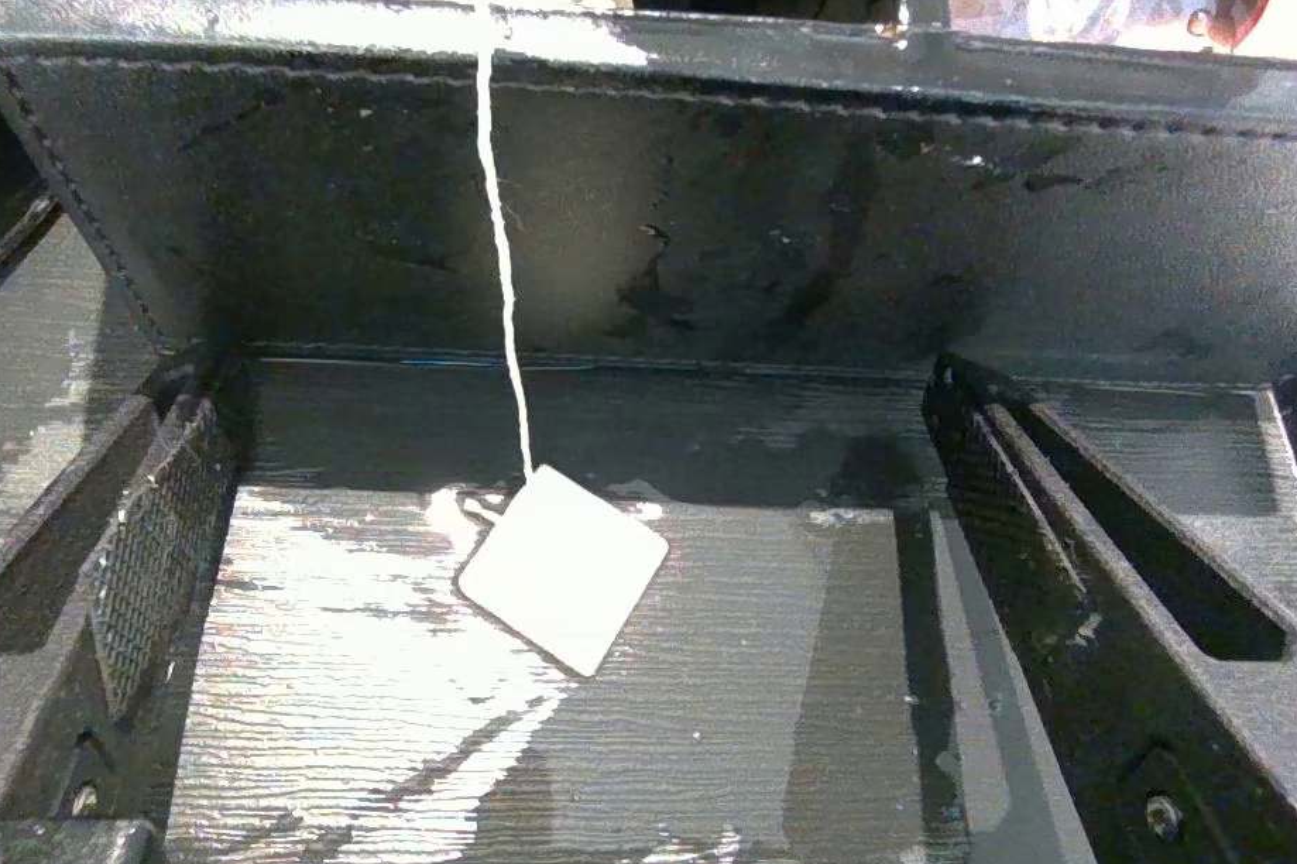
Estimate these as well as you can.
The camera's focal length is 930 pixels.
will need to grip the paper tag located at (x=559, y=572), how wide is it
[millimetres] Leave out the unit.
21
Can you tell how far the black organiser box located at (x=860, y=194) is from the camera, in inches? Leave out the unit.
4
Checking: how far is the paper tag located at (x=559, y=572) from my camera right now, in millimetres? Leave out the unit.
121
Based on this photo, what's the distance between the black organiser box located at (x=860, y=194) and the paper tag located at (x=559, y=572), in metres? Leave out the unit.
0.06
